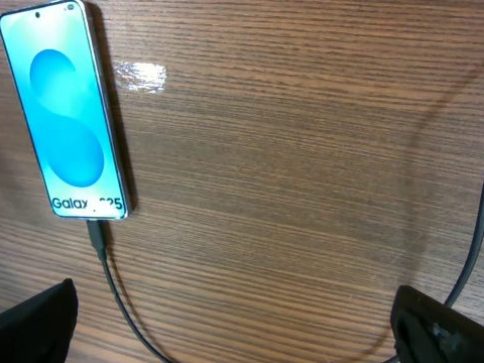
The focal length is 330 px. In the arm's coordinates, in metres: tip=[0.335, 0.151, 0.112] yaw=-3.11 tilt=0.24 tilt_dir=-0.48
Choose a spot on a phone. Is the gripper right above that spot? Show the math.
Phone: pixel (48, 38)
Going straight down, the gripper lands at: (275, 177)
Offset right in the image: about -0.146 m
Offset up in the image: about 0.085 m
Image right, in the arm's axes = (cos(yaw), sin(yaw)) = (cos(-3.11), sin(-3.11)) = (-1.000, -0.032)
Image up, in the arm's axes = (-sin(yaw), cos(yaw)) = (0.032, -1.000)
Move = offset right * image right + offset up * image up = -0.146 * (-1.000, -0.032) + 0.085 * (0.032, -1.000) = (0.149, -0.080) m
Goal = tip + move = (0.335, 0.151) + (0.149, -0.080) = (0.484, 0.071) m
Distance to move = sqrt(0.149^2 + (-0.080)^2) = 0.169 m
Lined up (within 0.02 m)? 0.169 >= 0.02, so no
